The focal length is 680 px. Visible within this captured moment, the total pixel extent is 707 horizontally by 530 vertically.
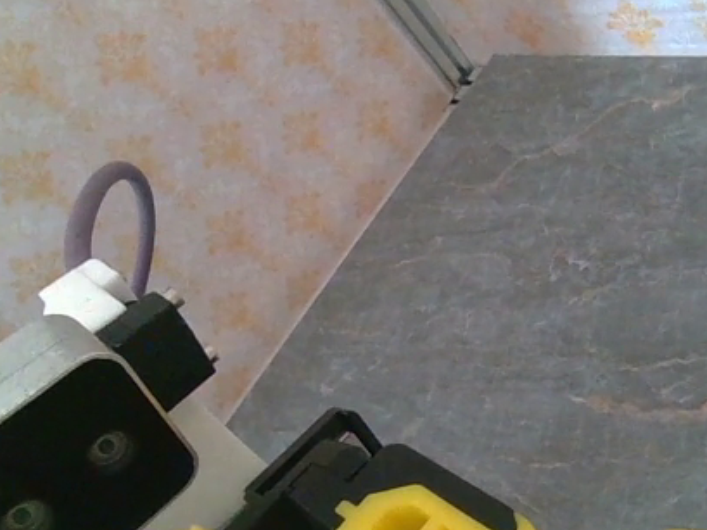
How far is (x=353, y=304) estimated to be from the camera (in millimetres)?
700

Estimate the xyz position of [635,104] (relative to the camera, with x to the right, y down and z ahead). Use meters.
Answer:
(0.250, -0.143, 0.582)

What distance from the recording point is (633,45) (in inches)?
24.11

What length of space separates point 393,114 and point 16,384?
2.479ft

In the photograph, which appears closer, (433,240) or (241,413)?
(433,240)

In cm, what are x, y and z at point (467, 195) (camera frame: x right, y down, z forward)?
(11.5, -6.9, 67.4)

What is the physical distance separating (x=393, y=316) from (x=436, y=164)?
195 mm

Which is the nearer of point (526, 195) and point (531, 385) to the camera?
point (531, 385)

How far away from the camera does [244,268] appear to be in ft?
2.611

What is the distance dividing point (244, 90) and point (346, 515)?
0.662 meters

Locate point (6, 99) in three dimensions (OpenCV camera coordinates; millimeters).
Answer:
(-306, -146, 650)

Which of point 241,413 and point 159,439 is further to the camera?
point 241,413

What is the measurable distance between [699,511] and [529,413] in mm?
141

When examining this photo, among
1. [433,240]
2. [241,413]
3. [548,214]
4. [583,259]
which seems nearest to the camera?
[583,259]

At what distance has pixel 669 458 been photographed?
38.6 cm

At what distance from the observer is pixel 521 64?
2.435ft

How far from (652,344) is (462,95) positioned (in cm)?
43.9

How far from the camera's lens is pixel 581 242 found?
0.534m

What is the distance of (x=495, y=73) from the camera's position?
30.20 inches

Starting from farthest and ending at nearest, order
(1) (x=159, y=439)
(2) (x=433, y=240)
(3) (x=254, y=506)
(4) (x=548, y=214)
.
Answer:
1. (2) (x=433, y=240)
2. (4) (x=548, y=214)
3. (3) (x=254, y=506)
4. (1) (x=159, y=439)

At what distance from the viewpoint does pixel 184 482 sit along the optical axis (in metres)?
0.143

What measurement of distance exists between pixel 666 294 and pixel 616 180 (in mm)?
131

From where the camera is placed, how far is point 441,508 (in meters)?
0.137
